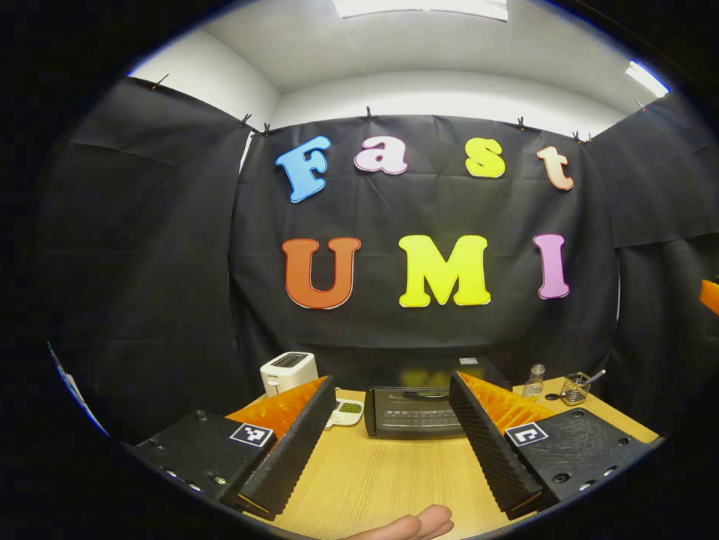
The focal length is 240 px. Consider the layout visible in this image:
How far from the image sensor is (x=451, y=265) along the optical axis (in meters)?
0.806

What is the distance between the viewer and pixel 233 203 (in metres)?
0.873

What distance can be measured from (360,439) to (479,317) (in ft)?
1.973

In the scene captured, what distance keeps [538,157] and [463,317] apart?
0.899m

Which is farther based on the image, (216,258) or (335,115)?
(335,115)

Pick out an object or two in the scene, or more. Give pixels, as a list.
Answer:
- wooden table (383, 480)

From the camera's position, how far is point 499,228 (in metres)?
0.781

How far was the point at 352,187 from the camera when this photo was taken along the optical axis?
892mm

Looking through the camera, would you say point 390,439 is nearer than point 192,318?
Yes

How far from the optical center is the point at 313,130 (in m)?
0.954

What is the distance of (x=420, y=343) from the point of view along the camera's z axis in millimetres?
784

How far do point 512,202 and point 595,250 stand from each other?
0.447m

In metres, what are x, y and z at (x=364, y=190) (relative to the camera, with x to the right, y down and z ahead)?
(0.011, -0.347, 0.882)

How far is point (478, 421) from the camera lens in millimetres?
78

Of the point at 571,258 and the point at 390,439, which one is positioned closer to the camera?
the point at 390,439

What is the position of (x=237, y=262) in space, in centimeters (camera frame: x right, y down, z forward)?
(-48.9, -3.3, 87.1)

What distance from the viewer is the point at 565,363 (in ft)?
1.997

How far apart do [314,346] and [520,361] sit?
2.570 feet
